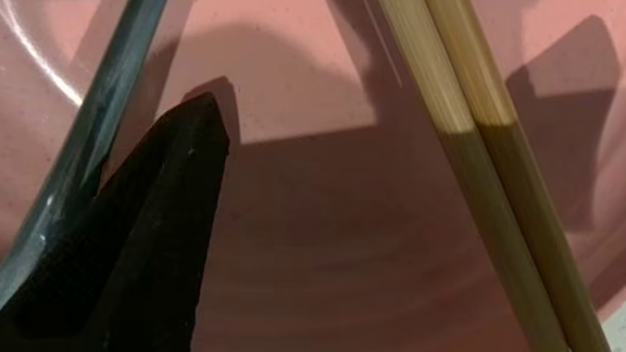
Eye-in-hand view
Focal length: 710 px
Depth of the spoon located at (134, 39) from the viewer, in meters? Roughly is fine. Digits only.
0.14
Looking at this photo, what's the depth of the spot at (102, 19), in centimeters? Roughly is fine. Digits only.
14
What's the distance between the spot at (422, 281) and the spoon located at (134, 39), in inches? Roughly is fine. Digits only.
3
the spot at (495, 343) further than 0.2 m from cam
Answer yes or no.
no
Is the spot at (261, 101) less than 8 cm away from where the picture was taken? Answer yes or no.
no
